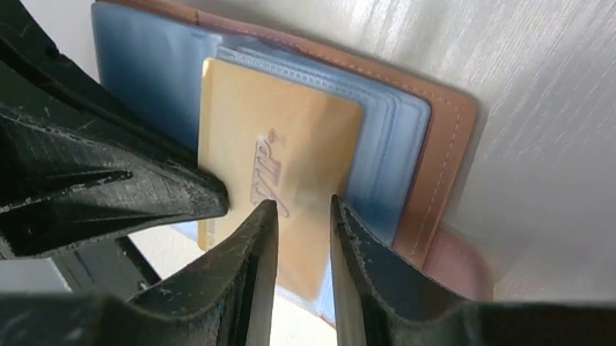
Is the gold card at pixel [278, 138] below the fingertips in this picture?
No.
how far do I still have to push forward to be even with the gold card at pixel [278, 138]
The gold card at pixel [278, 138] is 0.7in ahead.
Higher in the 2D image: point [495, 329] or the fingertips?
In the 2D image, the fingertips appear higher than point [495, 329].
